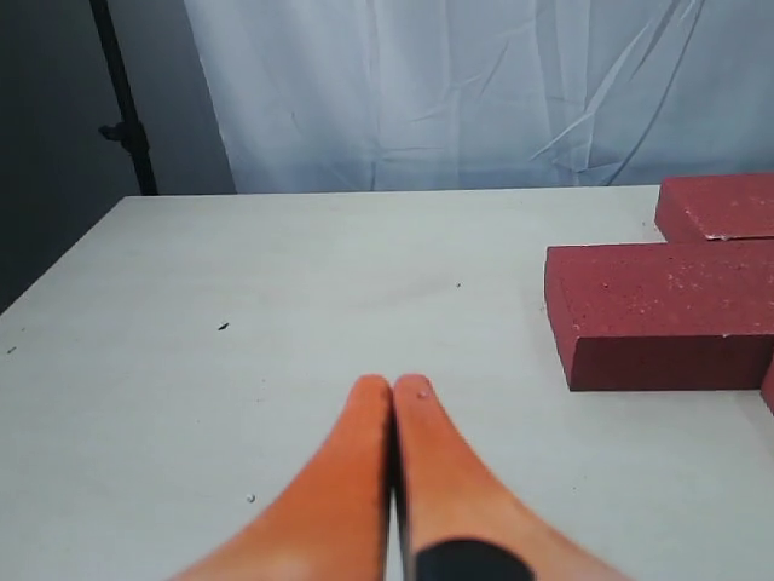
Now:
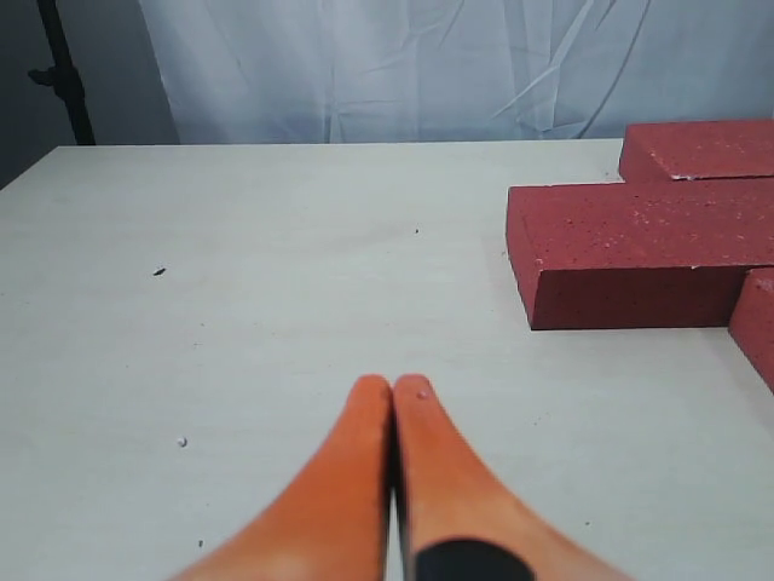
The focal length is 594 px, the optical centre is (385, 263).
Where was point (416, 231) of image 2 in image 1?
[458, 285]
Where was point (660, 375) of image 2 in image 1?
[694, 440]
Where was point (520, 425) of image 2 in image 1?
[559, 488]
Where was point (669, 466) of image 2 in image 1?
[699, 533]
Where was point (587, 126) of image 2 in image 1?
[621, 166]
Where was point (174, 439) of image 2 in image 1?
[243, 496]
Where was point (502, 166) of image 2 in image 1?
[540, 214]
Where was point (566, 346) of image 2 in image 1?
[603, 408]
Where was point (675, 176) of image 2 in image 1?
[709, 235]
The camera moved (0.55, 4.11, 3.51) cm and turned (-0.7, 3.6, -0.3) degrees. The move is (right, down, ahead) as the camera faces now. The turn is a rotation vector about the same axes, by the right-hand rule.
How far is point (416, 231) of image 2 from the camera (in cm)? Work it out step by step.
Same point in image 1: (458, 285)
Lens distortion: small
Corrected for the turn = (458, 285) rotated by (0.7, -3.6, 0.3) degrees = (420, 278)
Disparity in y = 278 - 231 = 47 px
Pixels from centre = 278 - 263 = 15 px
Depth = (focal length · move down - pixels from centre · move ahead) / disparity = (594 · 4.11 - 15 · 3.51) / 47 = (2441.34 - 52.65) / 47 = 2388.69 / 47 = 50.8 cm
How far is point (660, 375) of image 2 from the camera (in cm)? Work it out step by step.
Same point in image 1: (694, 440)
Lens distortion: small
Corrected for the turn = (694, 440) rotated by (0.7, -3.6, 0.3) degrees = (646, 428)
Disparity in y = 428 - 375 = 53 px
Pixels from centre = 428 - 263 = 165 px
Depth = (focal length · move down - pixels from centre · move ahead) / disparity = (594 · 4.11 - 165 · 3.51) / 53 = (2441.34 - 579.15) / 53 = 1862.19 / 53 = 35.1 cm
